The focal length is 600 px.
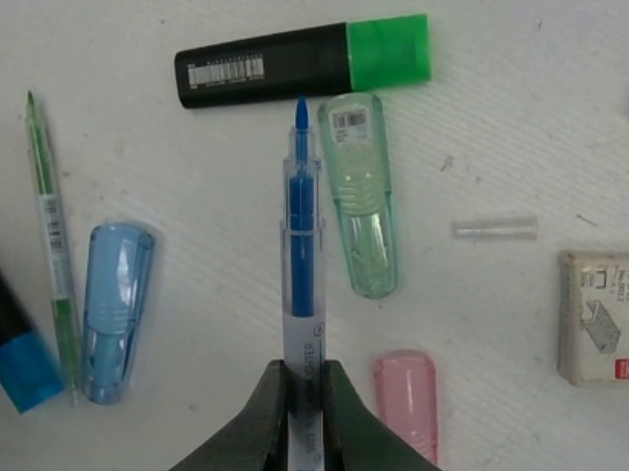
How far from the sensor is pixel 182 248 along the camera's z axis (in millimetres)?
274

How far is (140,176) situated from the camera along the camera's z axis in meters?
0.273

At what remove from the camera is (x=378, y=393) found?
263 millimetres

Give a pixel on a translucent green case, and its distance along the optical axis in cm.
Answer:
(360,194), 25.0 cm

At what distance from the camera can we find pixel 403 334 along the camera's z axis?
0.873 feet

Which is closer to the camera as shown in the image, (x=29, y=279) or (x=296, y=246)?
(x=296, y=246)

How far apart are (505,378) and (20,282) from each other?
0.230 m

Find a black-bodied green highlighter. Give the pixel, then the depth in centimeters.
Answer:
[302,60], 24.6 centimeters

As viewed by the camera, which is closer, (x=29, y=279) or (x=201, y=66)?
(x=201, y=66)

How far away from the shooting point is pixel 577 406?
0.854 ft

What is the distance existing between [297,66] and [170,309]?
0.122 metres

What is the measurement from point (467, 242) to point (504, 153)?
0.131 feet

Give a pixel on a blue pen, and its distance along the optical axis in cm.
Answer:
[300,216], 12.1 cm

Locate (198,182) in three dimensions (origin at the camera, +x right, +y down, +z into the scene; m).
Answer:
(-0.052, -0.023, 0.271)

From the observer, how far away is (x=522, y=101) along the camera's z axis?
25.3 cm

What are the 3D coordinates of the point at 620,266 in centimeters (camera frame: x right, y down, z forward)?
(12.2, 1.3, 23.9)

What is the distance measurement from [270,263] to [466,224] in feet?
0.286

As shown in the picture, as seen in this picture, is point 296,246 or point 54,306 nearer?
point 296,246

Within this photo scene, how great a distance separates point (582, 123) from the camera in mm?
251

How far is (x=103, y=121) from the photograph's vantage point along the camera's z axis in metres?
0.273
